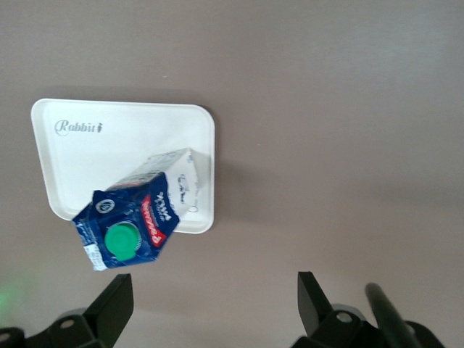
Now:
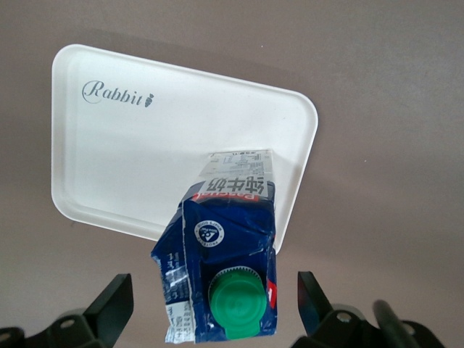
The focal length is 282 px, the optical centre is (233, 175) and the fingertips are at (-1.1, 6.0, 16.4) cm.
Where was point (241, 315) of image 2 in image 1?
[122, 246]
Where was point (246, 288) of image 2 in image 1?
[123, 232]
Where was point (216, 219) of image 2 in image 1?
[111, 198]
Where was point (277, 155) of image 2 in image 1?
[194, 151]
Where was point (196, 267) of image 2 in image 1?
[94, 224]
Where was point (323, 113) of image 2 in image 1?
[221, 116]
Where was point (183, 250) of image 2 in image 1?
[87, 216]
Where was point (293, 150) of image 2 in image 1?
[205, 145]
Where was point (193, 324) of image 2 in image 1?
[100, 255]
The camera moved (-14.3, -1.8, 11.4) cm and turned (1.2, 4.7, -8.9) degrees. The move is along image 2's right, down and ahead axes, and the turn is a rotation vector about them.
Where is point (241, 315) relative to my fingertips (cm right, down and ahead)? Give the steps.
Same point in image 1: (122, 246)
Lens distortion: small
Corrected for the turn = (122, 246) rotated by (-1.2, -4.7, 8.9) degrees = (83, 234)
Disparity in x = 83 − 241 = -158 px
Pixels from centre = 83 − 233 = -150 px
Depth = (focal length × move right − pixels from centre × move ahead) ÷ disparity = (282 × (-14.3) − (-150) × 11.4) ÷ (-158) = (-4032.6 − (-1710)) ÷ (-158) = -2322.6 ÷ (-158) = 14.7 cm
Right of the camera = (x − centre x) × depth ÷ focal length = (241 − 233) × 14.7 ÷ 282 = 0.4 cm
Down from the camera = (y − centre y) × depth ÷ focal length = (315 − 175) × 14.7 ÷ 282 = 7.3 cm
Offset = (right, down, depth) − fingertips = (0.4, 7.3, 14.7) − (-1.1, 6.0, 16.4) = (1.5, 1.3, -1.7) cm
Between the fingers? maybe
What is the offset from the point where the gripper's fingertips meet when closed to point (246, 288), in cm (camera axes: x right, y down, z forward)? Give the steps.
Same point in image 1: (123, 232)
Lens distortion: small
Corrected for the turn = (123, 232) rotated by (-1.2, -4.7, 8.9) degrees = (87, 220)
Disparity in x = 87 − 246 = -159 px
Pixels from centre = 87 − 233 = -146 px
Depth = (focal length × move right − pixels from centre × move ahead) ÷ disparity = (282 × (-14.3) − (-146) × 11.4) ÷ (-159) = (-4032.6 − (-1664.4)) ÷ (-159) = -2368.2 ÷ (-159) = 14.9 cm
Right of the camera = (x − centre x) × depth ÷ focal length = (246 − 233) × 14.9 ÷ 282 = 0.7 cm
Down from the camera = (y − centre y) × depth ÷ focal length = (288 − 175) × 14.9 ÷ 282 = 6.0 cm
Offset = (right, down, depth) − fingertips = (0.7, 6.0, 14.9) − (-1.1, 6.0, 16.4) = (1.8, 0.0, -1.5) cm
Between the fingers? yes
